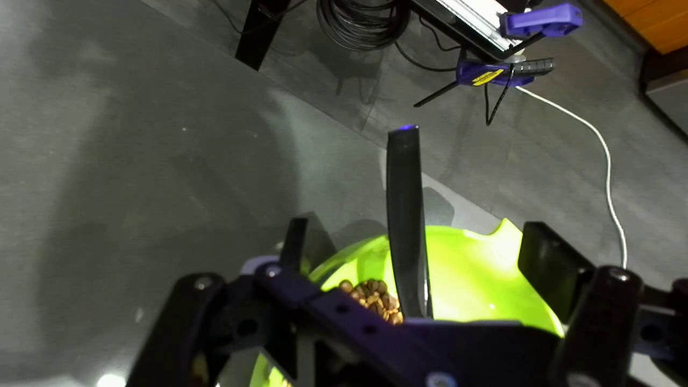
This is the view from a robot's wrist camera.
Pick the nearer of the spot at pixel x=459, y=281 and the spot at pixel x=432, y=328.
spot at pixel x=432, y=328

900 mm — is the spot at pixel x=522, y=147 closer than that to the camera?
No.

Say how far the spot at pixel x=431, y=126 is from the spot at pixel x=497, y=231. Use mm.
1348

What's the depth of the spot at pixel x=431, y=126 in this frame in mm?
1532

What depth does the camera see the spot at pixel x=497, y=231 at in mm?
238

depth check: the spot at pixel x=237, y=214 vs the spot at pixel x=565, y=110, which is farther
spot at pixel x=565, y=110

